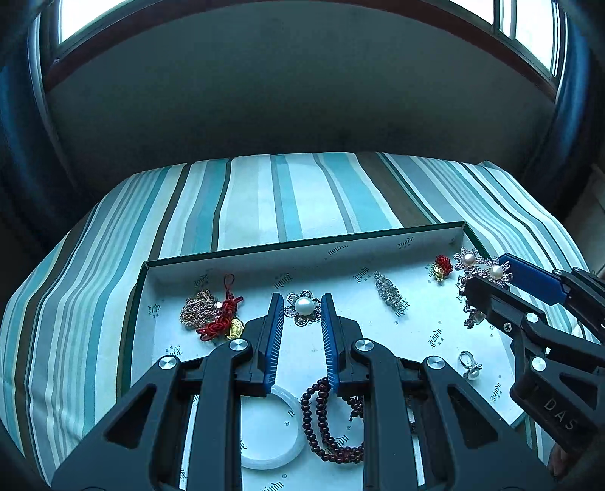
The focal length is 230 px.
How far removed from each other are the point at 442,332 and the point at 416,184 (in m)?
0.26

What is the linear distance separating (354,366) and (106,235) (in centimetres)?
38.3

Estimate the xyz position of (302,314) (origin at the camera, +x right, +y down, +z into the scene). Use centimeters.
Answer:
(0.0, 3.8, 12.1)

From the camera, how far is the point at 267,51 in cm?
39.9

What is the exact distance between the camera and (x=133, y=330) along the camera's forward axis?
13.9cm

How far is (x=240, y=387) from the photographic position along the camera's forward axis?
64mm

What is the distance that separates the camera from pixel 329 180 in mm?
315

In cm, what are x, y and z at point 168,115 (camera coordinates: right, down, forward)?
(-35.1, -33.9, 46.6)

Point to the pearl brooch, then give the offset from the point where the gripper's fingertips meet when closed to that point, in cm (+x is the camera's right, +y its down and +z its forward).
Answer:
[303, 307], offset (0.1, -0.2, -1.1)

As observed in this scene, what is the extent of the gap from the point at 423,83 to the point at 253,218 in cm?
63.1

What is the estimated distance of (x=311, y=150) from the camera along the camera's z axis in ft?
2.05

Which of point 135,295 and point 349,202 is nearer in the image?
point 135,295

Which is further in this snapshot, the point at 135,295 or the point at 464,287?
the point at 135,295

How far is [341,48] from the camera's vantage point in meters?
0.41

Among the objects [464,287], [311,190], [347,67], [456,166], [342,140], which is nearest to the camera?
[464,287]

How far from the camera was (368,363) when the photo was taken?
69mm

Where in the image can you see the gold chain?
(197,310)

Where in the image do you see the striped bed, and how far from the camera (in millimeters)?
[303,189], 298 millimeters

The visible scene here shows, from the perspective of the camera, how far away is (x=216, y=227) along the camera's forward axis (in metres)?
0.26

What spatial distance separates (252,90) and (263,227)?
42.9 cm
